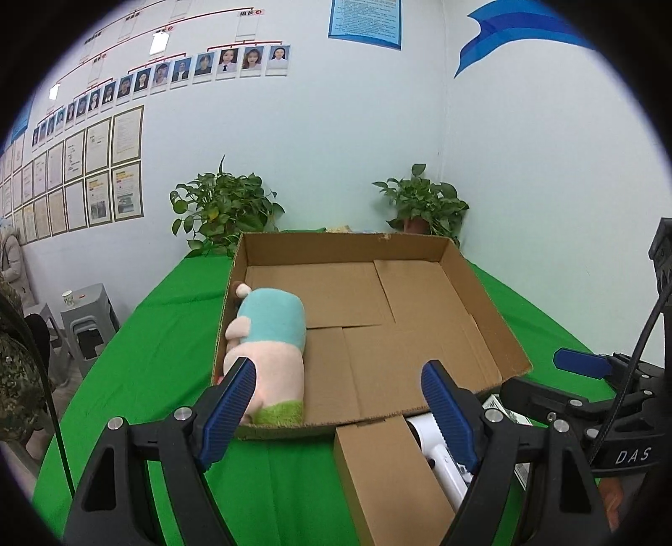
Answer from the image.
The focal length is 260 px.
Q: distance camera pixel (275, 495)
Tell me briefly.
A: In camera coordinates, pixel (275, 495) has a depth of 21.2 cm.
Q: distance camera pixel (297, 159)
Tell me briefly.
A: In camera coordinates, pixel (297, 159) has a depth of 112.5 cm.
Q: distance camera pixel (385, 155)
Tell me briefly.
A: In camera coordinates, pixel (385, 155) has a depth of 117.6 cm.
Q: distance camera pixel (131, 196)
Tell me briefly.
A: In camera coordinates, pixel (131, 196) has a depth of 101.8 cm.
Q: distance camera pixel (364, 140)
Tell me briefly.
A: In camera coordinates, pixel (364, 140) has a depth of 112.6 cm.
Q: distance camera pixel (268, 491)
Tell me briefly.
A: In camera coordinates, pixel (268, 491) has a depth of 21.5 cm.
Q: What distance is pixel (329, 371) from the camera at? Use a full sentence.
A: The distance from the camera to pixel (329, 371) comes out to 35.5 cm.
